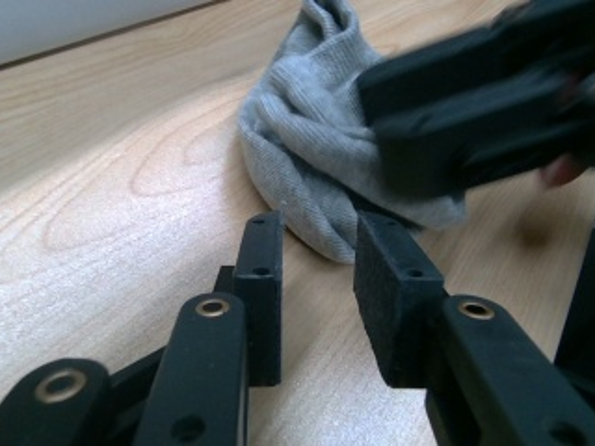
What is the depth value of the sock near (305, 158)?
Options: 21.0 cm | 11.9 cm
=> 11.9 cm
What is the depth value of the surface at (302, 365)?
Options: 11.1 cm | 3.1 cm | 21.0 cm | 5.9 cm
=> 11.1 cm
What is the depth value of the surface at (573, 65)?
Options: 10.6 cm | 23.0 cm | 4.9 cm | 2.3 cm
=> 10.6 cm
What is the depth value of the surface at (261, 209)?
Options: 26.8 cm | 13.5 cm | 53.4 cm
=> 13.5 cm
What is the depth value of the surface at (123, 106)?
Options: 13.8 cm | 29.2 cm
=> 13.8 cm
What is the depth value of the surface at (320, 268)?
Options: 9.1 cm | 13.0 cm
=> 13.0 cm
